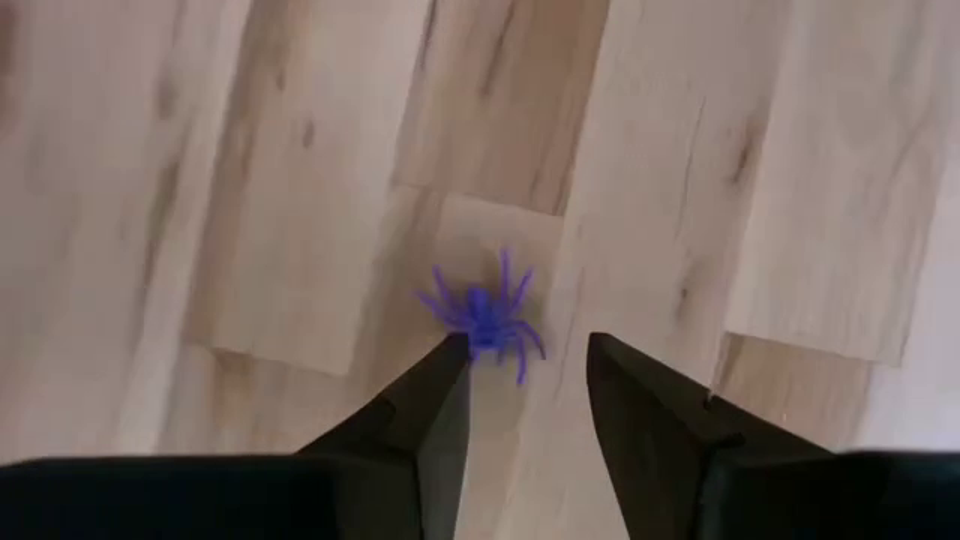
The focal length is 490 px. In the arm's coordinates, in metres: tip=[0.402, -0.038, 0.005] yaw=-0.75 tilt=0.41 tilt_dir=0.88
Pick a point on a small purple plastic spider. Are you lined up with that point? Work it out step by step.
Small purple plastic spider: pixel (491, 324)
Spot straight below the gripper: (533, 347)
Gap right in the image ≈ -0.010 m
Gap up in the image ≈ 0.005 m
Image right, in the arm's axes = (cos(yaw), sin(yaw)) = (cos(-0.75), sin(-0.75)) = (0.732, -0.682)
Image up, in the arm's axes = (-sin(yaw), cos(yaw)) = (0.682, 0.732)
Move = gap right · image right + gap up · image up = -0.010 · (0.732, -0.682) + 0.005 · (0.682, 0.732) = (-0.004, 0.010) m
Goal = tip + move = (0.402, -0.038) + (-0.004, 0.010) = (0.398, -0.028) m
Length of the move = √((-0.004)² + 0.010²) = 0.011 m
Lined up (within 0.02 m)? 0.011 < 0.02, so yes
